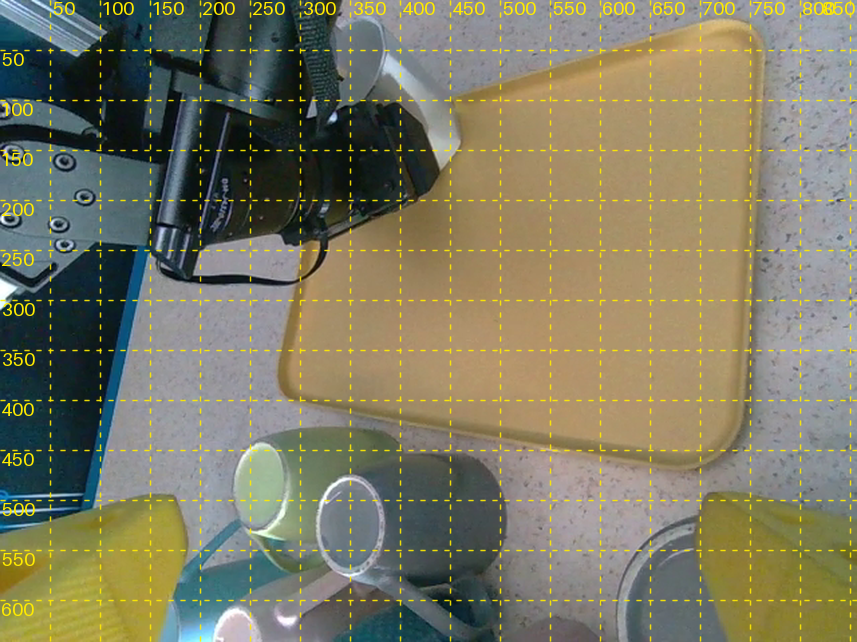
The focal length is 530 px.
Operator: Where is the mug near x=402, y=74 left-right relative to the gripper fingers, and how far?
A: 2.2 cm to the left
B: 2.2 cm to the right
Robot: A
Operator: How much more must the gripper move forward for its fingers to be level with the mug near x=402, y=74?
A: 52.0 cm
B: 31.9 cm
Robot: B
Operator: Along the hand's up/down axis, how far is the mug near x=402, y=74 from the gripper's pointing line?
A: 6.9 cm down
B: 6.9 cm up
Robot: B
